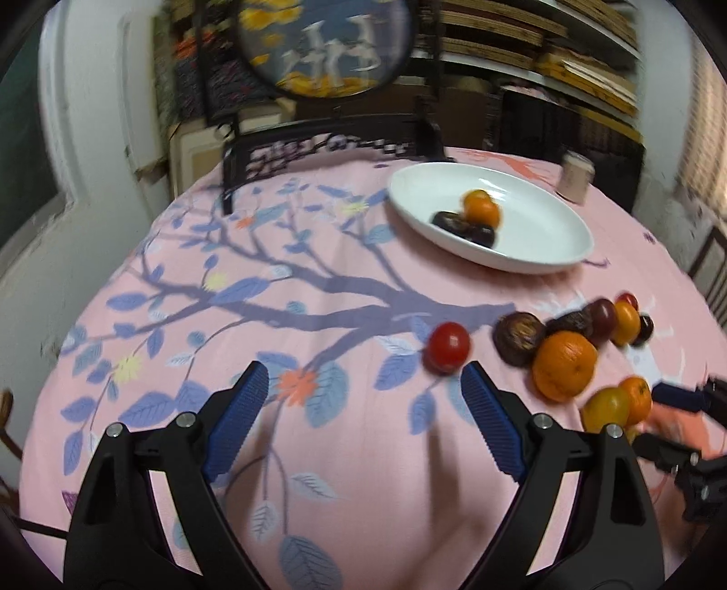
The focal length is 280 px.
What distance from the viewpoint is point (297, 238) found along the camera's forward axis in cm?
28.1

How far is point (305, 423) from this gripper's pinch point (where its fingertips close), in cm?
5.4

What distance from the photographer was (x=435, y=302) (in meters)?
0.213

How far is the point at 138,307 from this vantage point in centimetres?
20.7

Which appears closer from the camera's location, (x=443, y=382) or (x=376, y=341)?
(x=443, y=382)

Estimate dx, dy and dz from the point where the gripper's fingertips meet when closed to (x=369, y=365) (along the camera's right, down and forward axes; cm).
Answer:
(0.4, 1.4, 4.1)

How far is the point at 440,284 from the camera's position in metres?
0.228

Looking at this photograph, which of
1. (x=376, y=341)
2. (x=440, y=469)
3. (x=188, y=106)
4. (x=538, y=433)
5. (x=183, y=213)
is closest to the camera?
(x=538, y=433)

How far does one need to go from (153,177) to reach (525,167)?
1503mm

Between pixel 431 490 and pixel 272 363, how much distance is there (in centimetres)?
12.5

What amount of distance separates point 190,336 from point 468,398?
0.198 meters

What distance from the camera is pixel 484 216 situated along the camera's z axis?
248 millimetres

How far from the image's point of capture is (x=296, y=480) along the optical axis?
0.116 meters

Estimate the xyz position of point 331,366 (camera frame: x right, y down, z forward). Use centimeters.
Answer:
(-2.0, 5.0, 17.1)

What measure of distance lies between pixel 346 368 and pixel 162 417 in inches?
5.19

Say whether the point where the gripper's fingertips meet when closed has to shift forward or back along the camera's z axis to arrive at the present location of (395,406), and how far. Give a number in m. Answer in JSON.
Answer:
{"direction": "forward", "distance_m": 0.020}

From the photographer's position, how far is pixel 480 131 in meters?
1.003

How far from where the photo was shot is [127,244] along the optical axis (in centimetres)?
90.1

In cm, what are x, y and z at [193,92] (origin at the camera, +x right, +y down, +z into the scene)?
(-86.0, -98.8, 95.8)

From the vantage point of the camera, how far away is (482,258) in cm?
21.5

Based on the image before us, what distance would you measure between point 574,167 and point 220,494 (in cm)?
62.1

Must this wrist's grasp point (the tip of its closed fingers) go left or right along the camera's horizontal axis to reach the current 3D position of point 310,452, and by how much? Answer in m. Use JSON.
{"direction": "left", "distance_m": 0.028}

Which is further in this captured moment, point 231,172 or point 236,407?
point 231,172

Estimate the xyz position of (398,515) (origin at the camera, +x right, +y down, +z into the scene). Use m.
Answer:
(0.017, 0.112, 0.103)

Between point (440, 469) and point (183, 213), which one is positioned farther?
point (183, 213)

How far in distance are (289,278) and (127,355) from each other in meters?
0.164

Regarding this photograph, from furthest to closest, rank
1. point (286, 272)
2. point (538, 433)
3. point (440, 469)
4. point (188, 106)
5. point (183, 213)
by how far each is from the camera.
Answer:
point (188, 106), point (183, 213), point (286, 272), point (440, 469), point (538, 433)
